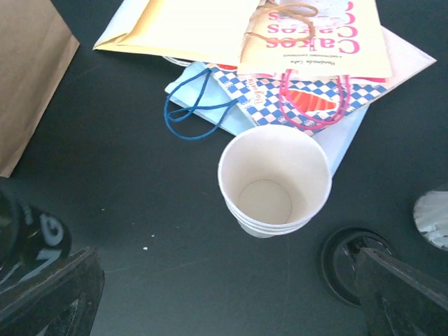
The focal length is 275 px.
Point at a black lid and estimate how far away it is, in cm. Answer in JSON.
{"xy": [340, 262], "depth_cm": 29.4}
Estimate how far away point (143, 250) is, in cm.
33.8
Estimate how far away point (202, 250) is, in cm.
33.5
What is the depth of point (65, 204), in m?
0.367
